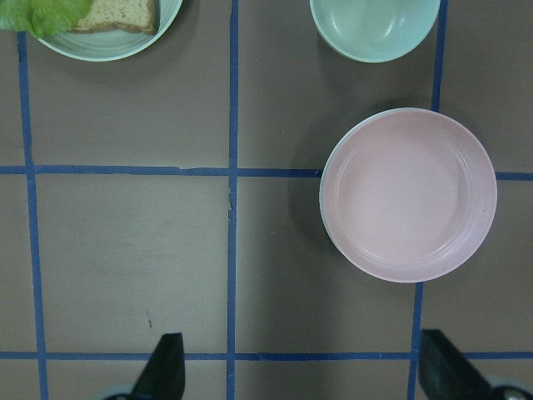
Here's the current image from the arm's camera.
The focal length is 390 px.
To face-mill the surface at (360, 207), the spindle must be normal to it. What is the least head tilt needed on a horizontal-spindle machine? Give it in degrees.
86°
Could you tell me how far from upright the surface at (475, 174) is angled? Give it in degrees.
48°
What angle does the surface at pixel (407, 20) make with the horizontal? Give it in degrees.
57°
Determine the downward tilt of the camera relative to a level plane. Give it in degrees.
82°
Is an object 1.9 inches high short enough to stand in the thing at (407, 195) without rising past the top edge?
no
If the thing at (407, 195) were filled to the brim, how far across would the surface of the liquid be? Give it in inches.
7.7 inches
